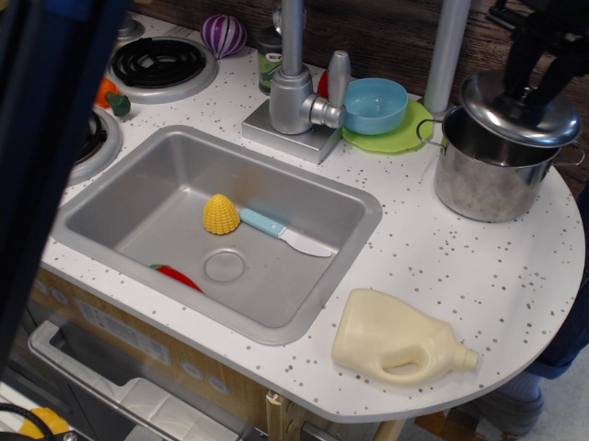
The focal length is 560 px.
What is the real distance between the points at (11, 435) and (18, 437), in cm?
0.4
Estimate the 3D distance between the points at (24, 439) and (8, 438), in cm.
0.8
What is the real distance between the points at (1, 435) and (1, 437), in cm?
0.1
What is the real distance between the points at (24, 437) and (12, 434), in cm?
0.7
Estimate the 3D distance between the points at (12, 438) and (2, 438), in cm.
0.5
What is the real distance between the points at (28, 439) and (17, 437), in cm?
0.6
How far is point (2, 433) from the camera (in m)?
0.267
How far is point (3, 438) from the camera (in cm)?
26.5
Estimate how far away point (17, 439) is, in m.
0.265
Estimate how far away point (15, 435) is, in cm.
26.6
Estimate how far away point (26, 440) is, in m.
0.264
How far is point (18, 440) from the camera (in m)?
0.264
